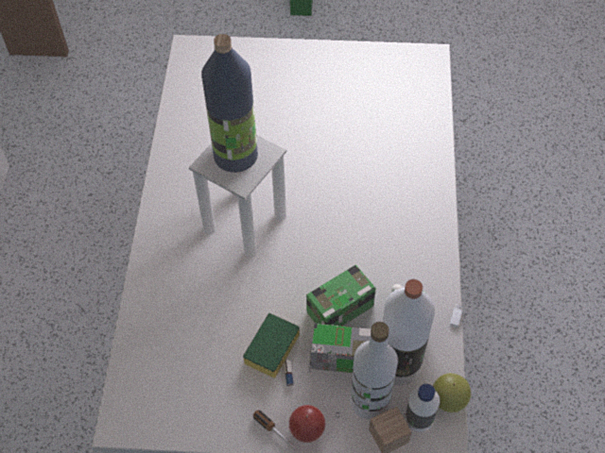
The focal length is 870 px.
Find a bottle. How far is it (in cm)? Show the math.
Location: (422, 408)
Opposite edges: (408, 403), (436, 411)
Size in pixels = √((436 - 408)² + (411 - 403)²) = 29 px
Actual size ≈ 5.2 cm
Depth = focal length × actual size / size in pixels = 870 × 5.2 / 29 = 156.0 cm
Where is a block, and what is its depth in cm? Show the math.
Location: (389, 430)
Opposite edges: (381, 413), (398, 447)
Size in pixels = √((398 - 381)² + (447 - 413)²) = 38 px
Actual size ≈ 6.9 cm
Depth = focal length × actual size / size in pixels = 870 × 6.9 / 38 = 158.0 cm
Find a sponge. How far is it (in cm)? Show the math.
Location: (271, 344)
Opposite edges: (257, 370), (285, 320)
Size in pixels = √((285 - 257)² + (370 - 320)²) = 57 px
Actual size ≈ 11.5 cm
Depth = focal length × actual size / size in pixels = 870 × 11.5 / 57 = 175.5 cm
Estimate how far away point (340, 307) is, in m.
1.709
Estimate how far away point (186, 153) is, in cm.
202.3
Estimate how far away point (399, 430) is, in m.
1.591
